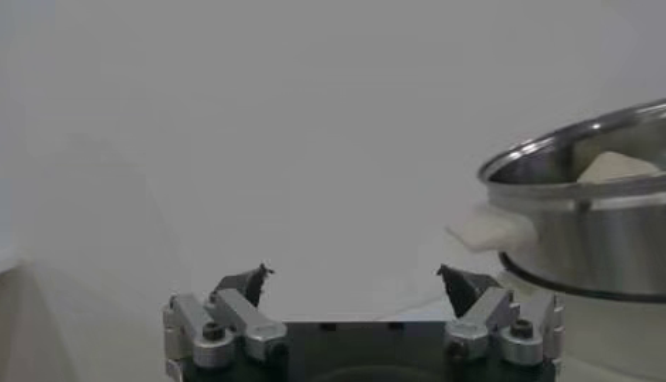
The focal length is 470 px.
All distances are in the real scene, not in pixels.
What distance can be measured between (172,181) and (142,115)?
110 mm

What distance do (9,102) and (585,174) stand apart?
2.572 feet

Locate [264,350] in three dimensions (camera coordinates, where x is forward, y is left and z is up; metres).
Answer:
(0.152, 0.022, -0.051)

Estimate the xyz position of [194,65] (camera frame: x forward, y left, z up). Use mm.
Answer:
(689, 207, 187)

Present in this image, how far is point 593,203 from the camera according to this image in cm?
27.1

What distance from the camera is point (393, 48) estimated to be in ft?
2.26

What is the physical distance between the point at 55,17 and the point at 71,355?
530 mm

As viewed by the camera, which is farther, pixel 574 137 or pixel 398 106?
pixel 398 106

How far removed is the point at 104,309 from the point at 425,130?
1.888 feet

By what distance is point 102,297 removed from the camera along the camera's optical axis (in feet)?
2.42

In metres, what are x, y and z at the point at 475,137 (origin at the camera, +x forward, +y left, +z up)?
(0.703, -0.214, 0.080)

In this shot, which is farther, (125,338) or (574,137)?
(125,338)

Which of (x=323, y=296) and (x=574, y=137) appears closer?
(x=574, y=137)

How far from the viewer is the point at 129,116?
0.70 m

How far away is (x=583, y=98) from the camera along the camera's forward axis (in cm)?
69.7

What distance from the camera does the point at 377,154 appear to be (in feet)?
2.32

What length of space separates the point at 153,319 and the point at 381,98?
1.626 ft

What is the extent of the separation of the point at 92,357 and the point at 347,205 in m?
0.48

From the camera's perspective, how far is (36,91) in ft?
2.28

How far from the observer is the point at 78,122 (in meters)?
0.70

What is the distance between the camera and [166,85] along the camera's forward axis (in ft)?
2.27
